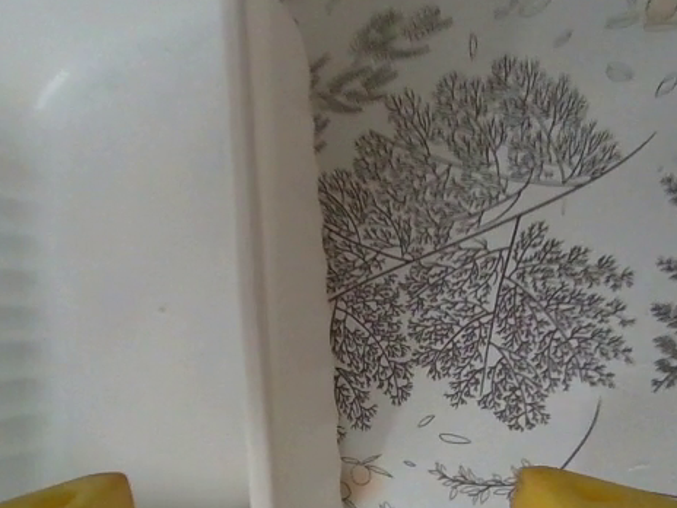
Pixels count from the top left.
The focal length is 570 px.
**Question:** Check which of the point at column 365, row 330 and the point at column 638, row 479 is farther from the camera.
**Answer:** point at column 365, row 330

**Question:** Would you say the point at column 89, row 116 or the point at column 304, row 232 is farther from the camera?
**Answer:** point at column 89, row 116

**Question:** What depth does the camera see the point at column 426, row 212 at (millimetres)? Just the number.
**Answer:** 178

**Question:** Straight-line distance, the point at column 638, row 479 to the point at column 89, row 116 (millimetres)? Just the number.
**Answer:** 223

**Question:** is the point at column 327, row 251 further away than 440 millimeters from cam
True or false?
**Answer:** False

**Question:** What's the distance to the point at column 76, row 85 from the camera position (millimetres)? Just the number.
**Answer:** 209

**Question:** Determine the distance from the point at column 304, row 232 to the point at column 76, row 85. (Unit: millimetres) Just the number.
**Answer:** 113

